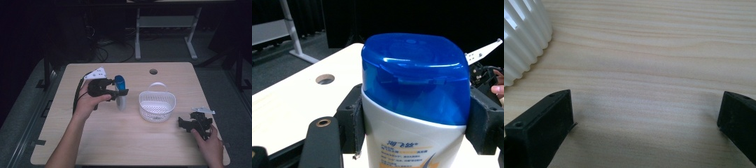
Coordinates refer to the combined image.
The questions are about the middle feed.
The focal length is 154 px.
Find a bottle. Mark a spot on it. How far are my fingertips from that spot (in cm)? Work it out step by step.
Where the fingertips would meet: at (412, 93), depth ≈ 11.4 cm
Bottle: at (413, 94), depth ≈ 6.5 cm
Forward = object depth − fingertip depth = 6.5 − 11.4 = -4.9 cm
Right of the fingertips ≈ -0.4 cm
Down from the fingertips ≈ -0.3 cm
Distance = √(forward² + right² + down²) = √((-4.9)² + (-0.4)² + (-0.3)²) = 4.9 cm
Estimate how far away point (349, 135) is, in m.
0.073
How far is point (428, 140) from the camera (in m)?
0.073
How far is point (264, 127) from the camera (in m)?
0.293
